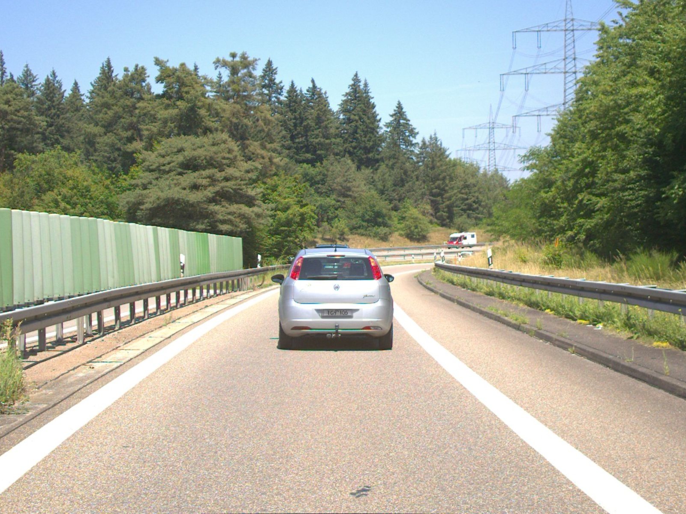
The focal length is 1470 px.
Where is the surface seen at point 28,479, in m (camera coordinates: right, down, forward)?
(-2.07, 1.46, 9.67)

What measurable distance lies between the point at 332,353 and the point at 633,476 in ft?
36.0

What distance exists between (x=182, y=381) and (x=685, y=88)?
3163 cm

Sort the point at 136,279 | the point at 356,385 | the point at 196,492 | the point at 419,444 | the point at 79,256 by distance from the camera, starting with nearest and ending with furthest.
the point at 196,492, the point at 419,444, the point at 356,385, the point at 79,256, the point at 136,279

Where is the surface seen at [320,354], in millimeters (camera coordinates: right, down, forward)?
(-306, 1330, 20101)

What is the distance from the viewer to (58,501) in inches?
336

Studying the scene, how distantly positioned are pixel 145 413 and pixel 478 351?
910 cm

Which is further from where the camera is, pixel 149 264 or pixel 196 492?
pixel 149 264

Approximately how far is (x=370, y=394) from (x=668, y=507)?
6638mm

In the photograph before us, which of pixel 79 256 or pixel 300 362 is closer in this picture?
pixel 300 362

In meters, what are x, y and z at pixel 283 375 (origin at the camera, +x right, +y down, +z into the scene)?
(-0.69, 1.37, 17.05)

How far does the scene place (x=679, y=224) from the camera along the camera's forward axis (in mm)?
48171

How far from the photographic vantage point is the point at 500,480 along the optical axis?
952cm

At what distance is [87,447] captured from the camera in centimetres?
1078

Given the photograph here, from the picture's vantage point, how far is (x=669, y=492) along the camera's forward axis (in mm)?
9152

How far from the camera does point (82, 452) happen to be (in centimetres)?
1053

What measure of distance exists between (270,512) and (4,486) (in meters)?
2.02

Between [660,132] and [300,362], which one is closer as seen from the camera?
[300,362]

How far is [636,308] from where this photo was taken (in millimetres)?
24102

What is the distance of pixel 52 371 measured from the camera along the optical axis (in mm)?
17306

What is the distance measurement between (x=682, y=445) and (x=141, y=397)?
5.43 metres

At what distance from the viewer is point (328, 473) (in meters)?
9.72

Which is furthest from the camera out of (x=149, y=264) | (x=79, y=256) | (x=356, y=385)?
(x=149, y=264)
